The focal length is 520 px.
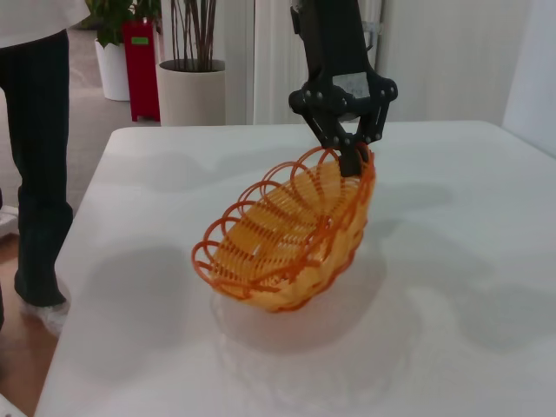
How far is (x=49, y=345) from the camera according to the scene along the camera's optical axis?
137.7 centimetres

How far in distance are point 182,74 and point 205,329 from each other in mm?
1892

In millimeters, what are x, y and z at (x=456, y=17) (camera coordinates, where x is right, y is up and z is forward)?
(359, 398, 1103)

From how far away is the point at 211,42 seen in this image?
7.182ft

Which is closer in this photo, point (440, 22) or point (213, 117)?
point (440, 22)

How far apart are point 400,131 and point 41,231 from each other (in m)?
1.028

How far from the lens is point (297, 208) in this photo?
1.444ft

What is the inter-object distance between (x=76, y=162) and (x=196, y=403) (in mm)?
2204

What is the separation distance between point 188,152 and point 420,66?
2.657 ft

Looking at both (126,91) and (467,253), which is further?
(126,91)

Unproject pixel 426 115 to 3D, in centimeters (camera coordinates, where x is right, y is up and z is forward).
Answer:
(34.6, 22.7, 128.1)

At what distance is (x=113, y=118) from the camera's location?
9.523 ft

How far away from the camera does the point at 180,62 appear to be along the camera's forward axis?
2292 millimetres

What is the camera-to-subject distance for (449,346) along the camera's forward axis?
0.359 metres

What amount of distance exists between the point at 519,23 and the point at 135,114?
2365mm

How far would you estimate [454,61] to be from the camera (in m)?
1.115

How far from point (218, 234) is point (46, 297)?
1184mm

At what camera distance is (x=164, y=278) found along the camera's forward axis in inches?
16.79

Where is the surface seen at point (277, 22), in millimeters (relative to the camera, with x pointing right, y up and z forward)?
(-17, 528, 1491)

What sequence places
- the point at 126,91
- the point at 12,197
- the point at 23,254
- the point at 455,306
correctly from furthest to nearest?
the point at 126,91 > the point at 12,197 > the point at 23,254 > the point at 455,306

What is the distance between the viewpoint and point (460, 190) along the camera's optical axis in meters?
0.599

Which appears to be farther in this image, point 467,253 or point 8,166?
point 8,166

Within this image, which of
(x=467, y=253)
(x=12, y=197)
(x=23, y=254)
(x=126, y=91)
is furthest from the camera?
(x=126, y=91)
